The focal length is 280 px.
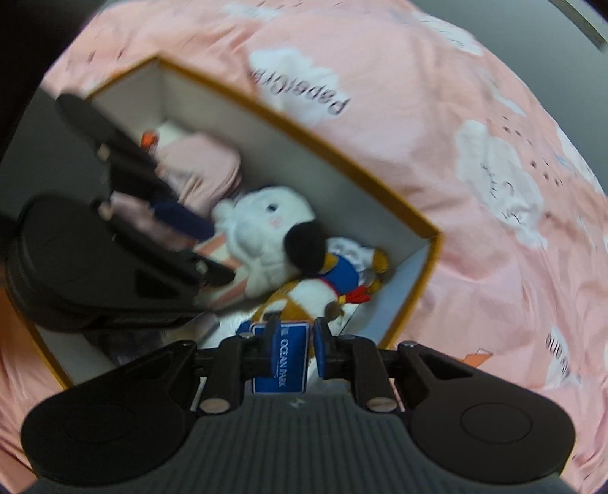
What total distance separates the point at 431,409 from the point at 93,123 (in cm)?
19.5

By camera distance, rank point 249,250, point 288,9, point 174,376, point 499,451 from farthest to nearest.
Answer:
point 288,9 → point 249,250 → point 174,376 → point 499,451

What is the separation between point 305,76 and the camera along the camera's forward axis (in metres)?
0.230

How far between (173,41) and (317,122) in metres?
0.243

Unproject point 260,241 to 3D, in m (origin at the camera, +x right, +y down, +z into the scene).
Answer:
(-0.021, -0.008, 0.186)

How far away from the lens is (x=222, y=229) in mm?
200

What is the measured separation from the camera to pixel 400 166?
20.9 cm

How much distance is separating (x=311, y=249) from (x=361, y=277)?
4.3cm

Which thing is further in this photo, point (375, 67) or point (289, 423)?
point (375, 67)

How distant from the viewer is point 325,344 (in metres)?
0.096

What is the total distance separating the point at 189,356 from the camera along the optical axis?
7.9 centimetres

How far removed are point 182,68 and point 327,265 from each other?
0.200 meters

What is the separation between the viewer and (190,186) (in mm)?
206

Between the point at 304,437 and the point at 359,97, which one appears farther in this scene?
the point at 359,97

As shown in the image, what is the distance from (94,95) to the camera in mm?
166

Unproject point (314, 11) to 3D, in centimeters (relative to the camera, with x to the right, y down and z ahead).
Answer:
(2.6, -29.7, 25.5)

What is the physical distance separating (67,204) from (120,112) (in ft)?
0.587

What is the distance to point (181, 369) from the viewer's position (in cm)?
7.2

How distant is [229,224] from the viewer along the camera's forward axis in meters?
0.200

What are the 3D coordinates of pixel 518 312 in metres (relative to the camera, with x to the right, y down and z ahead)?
(0.184, 0.048, 0.175)

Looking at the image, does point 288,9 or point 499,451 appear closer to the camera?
point 499,451

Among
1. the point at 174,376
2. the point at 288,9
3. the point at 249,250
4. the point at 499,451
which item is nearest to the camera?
the point at 499,451

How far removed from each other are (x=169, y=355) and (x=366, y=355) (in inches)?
2.37
